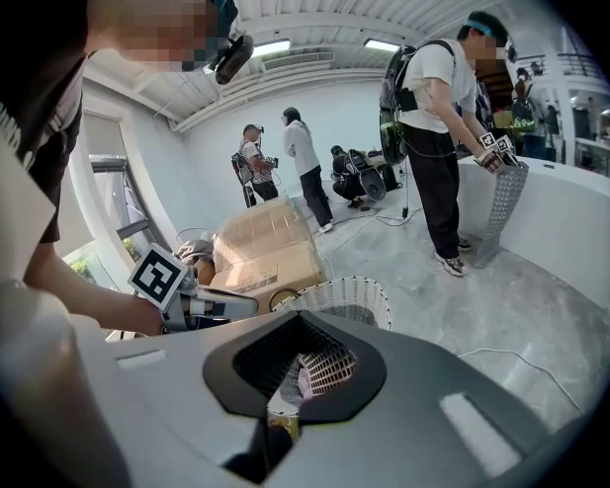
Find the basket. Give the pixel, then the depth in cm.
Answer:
[352,293], 54.2 cm

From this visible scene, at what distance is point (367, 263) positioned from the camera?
3.716 feet

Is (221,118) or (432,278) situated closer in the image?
(432,278)

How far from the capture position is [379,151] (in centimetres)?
237.7

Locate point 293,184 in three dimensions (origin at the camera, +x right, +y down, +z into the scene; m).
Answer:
(-0.237, -1.208, 2.889)

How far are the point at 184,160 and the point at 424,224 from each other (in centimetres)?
370.1

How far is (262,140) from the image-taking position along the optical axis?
97.98 inches

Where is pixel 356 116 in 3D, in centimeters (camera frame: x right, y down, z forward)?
(112.7, -276.1, 255.1)

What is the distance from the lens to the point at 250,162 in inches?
65.76

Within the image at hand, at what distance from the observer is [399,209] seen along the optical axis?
1655 millimetres

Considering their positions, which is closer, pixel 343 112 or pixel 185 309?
pixel 185 309

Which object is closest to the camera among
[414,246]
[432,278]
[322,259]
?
[432,278]

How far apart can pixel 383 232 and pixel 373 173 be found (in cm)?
92.6

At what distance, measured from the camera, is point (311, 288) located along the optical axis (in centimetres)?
52.9

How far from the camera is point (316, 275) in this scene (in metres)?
0.537

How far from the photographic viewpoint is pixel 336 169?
6.568 ft

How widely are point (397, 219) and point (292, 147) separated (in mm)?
1420

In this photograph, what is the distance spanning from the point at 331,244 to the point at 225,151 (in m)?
2.704
